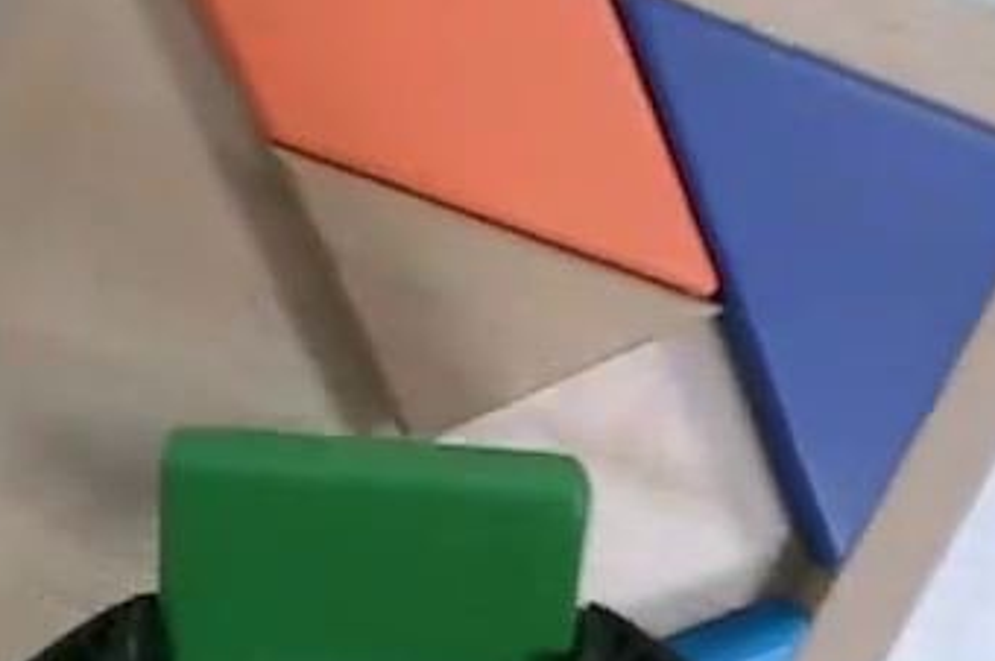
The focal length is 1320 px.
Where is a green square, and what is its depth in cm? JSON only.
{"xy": [367, 592], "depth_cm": 12.3}
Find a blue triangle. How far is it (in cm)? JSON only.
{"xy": [867, 212], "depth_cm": 13.7}
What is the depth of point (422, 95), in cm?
13.4
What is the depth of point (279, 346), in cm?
14.7
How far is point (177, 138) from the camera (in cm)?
14.0
